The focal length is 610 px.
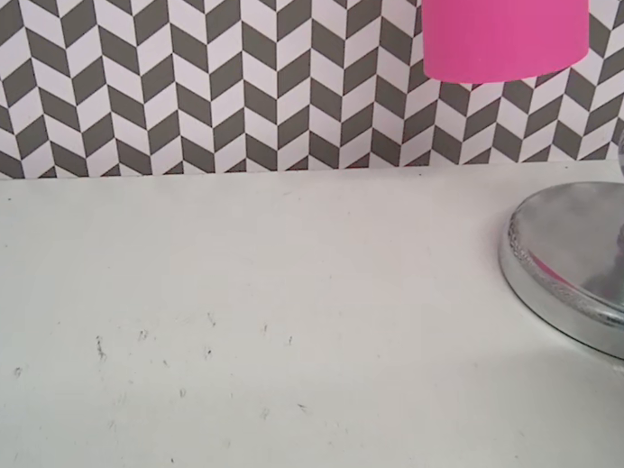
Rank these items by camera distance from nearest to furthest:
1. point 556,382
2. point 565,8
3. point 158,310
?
point 565,8 → point 556,382 → point 158,310

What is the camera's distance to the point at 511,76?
0.977 feet

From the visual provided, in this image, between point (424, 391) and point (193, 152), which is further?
point (193, 152)

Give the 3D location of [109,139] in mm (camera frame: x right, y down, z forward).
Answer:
(-154, -67, 446)

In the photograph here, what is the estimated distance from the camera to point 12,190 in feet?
1.434

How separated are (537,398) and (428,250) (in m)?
0.119

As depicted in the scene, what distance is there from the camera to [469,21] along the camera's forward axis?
11.50 inches

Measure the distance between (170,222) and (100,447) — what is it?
0.177m

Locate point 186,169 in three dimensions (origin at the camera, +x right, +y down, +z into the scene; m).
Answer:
(-0.099, -0.047, 0.467)

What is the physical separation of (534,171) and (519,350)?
0.662 ft

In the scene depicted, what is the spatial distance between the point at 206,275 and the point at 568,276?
0.659ft

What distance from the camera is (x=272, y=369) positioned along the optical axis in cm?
30.6

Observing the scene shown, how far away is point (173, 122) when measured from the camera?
1.461 feet

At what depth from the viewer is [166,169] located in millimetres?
466

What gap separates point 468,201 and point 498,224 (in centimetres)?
3.1

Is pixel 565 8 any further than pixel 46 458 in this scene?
Yes

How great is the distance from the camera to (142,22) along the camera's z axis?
16.07 inches

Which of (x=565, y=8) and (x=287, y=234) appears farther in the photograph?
(x=287, y=234)

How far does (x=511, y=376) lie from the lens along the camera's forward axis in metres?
0.313

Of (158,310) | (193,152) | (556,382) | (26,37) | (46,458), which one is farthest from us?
(193,152)

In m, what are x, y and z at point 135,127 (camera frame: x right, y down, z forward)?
(-0.133, -0.074, 0.444)

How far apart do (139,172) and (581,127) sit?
344 millimetres

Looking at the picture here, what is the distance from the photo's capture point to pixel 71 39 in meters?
0.407
